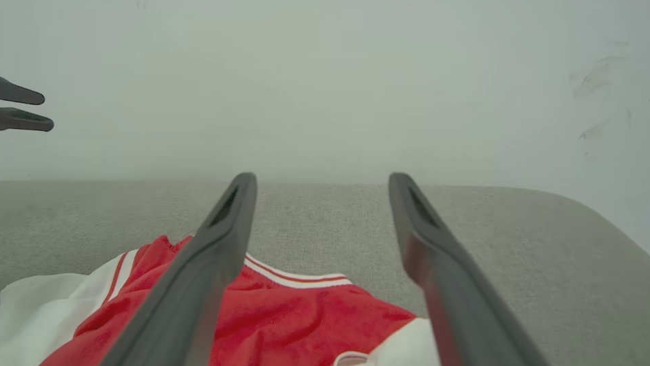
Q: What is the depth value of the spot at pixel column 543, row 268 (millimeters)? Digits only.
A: 309
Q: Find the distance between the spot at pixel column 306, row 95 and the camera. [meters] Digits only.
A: 0.575
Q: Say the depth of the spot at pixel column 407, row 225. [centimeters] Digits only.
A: 8.9
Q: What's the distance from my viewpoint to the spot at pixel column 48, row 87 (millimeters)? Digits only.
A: 610
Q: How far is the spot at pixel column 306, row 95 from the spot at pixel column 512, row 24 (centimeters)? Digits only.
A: 34.1
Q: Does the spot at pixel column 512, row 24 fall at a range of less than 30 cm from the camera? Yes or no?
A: no
